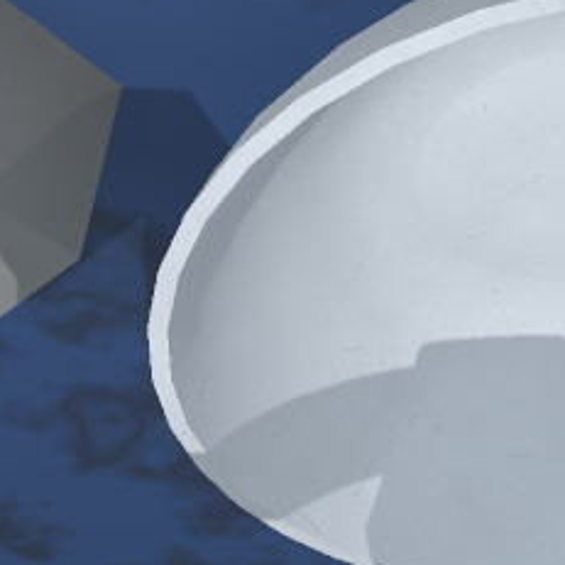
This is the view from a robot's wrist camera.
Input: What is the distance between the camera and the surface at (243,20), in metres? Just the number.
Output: 0.190
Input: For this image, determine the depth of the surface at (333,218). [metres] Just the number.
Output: 0.211
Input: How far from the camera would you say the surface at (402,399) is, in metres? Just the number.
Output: 0.234
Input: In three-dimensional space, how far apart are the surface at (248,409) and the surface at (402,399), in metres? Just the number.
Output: 0.039
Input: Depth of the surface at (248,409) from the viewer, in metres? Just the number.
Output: 0.210
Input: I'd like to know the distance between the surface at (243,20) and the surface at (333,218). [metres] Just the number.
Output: 0.043
